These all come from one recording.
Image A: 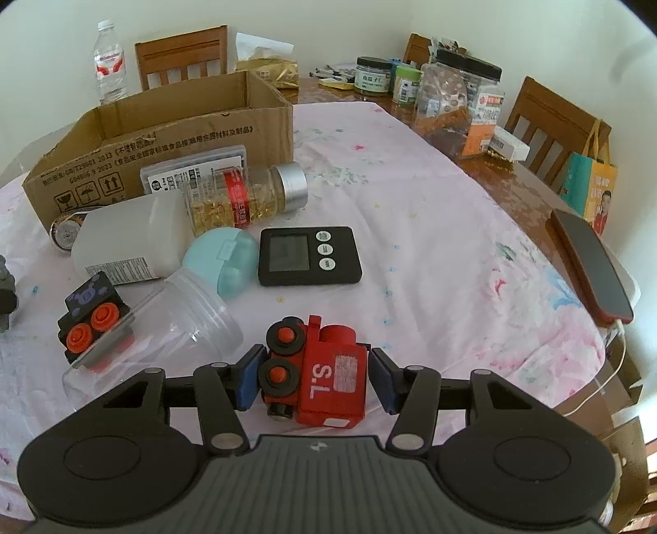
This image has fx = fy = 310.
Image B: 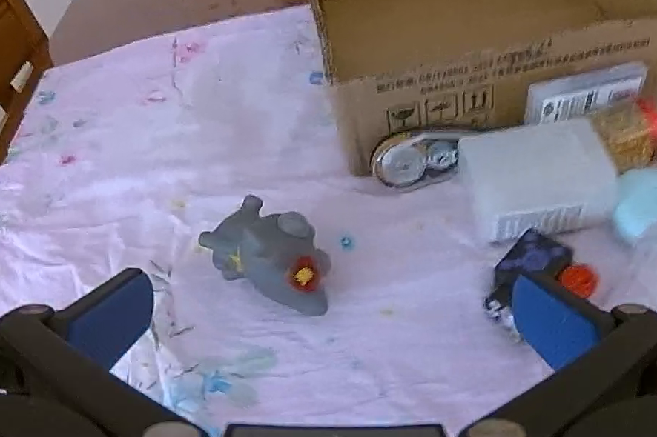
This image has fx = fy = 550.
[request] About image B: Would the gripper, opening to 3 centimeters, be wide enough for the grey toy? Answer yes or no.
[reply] No
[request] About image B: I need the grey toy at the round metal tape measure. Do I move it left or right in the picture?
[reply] right
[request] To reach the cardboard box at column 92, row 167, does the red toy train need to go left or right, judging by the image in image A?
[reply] left
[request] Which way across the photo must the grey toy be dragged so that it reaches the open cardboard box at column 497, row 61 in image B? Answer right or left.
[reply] right
